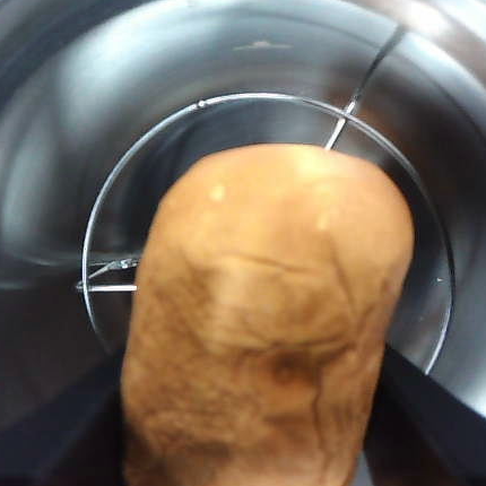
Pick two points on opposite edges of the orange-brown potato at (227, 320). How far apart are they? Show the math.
True span ≈ 4.5 cm
Edge pixels: (132, 306), (383, 344)
Span in pixels = √((383 − 132)² + (344 − 306)²) = 254 px
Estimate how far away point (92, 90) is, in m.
0.13
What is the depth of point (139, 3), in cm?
12.1
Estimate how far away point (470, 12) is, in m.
0.11
